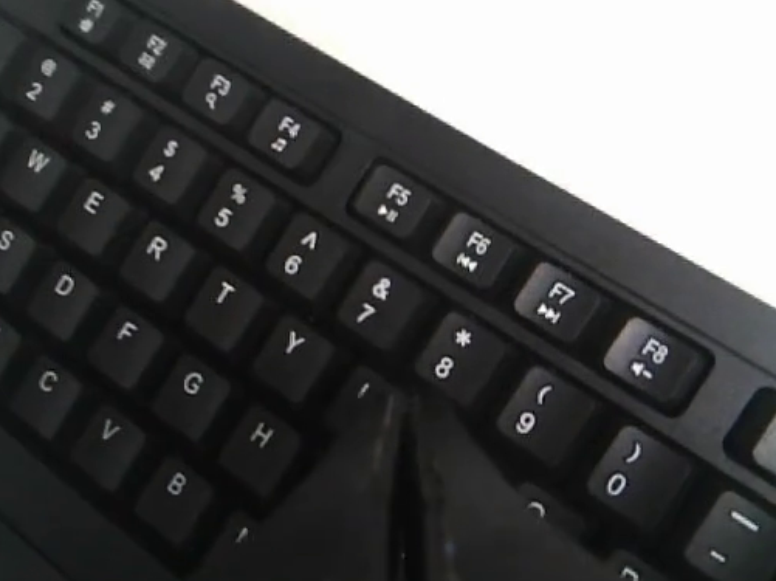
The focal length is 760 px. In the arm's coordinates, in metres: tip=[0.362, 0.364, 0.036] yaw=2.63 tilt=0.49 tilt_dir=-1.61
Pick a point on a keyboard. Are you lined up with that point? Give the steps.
Keyboard: pixel (186, 239)
Spot straight below the gripper: (434, 460)
Error right in the image ≈ -0.057 m
Error up in the image ≈ 0.044 m
Image right, in the arm's axes = (cos(yaw), sin(yaw)) = (cos(2.63), sin(2.63)) = (-0.872, 0.490)
Image up, in the arm's axes = (-sin(yaw), cos(yaw)) = (-0.490, -0.872)
Move = error right × image right + error up × image up = -0.057 × (-0.872, 0.490) + 0.044 × (-0.490, -0.872) = (0.028, -0.066) m
New position = tip + move = (0.362, 0.364) + (0.028, -0.066) = (0.390, 0.298) m
Length of the move = √(0.028² + (-0.066)²) = 0.072 m
Lined up (within 0.02 m)? 0.072 ≥ 0.02, so no
